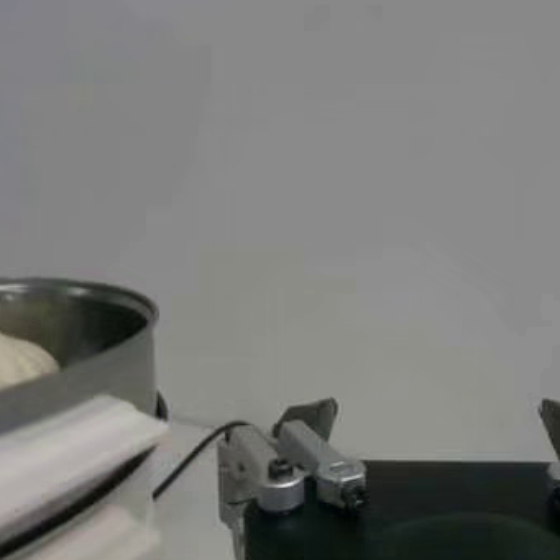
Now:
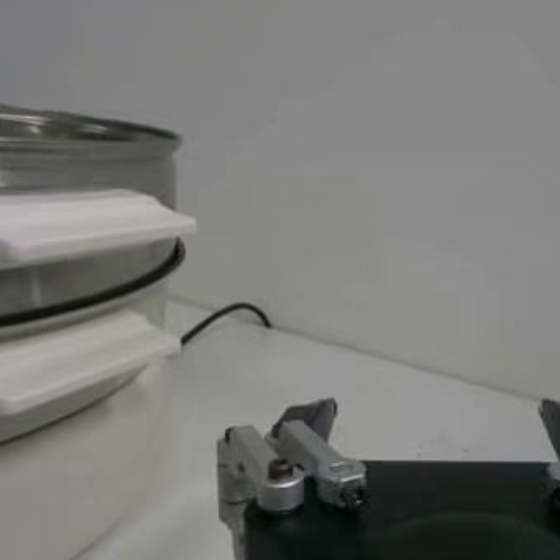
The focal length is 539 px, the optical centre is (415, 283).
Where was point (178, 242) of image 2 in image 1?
[160, 409]
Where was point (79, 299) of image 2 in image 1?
[62, 514]
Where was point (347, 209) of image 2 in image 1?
[329, 323]
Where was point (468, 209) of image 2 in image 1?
[445, 318]
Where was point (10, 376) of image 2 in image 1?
out of view
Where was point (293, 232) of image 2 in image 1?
[279, 347]
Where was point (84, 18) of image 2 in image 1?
[68, 158]
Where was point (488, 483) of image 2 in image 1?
on the gripper
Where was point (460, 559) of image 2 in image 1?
on the gripper
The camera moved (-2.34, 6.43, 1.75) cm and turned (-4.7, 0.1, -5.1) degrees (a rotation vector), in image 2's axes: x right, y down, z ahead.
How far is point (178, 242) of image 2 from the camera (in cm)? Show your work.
Same point in image 1: (160, 409)
Lens distortion: small
Without the rotation = (160, 409) rotated by (4.7, -0.1, 5.1) degrees = (154, 341)
Shift in y = 341 - 242 = 99 px
Pixels from centre = 341 - 283 = 58 px
Depth = (focal length * move down - pixels from centre * move ahead) / shift = (539 * 6.43 - 58 * 1.75) / 99 = (3465.77 - 101.5) / 99 = 3364.27 / 99 = 34.0 cm
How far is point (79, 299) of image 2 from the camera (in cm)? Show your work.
Same point in image 1: (62, 514)
Lens distortion: small
Without the rotation = (62, 514) rotated by (4.7, -0.1, 5.1) degrees = (54, 433)
Shift in y = 433 - 299 = 134 px
Pixels from centre = 433 - 283 = 150 px
Depth = (focal length * move down - pixels from centre * move ahead) / shift = (539 * 6.43 - 150 * 1.75) / 134 = (3465.77 - 262.5) / 134 = 3203.27 / 134 = 23.9 cm
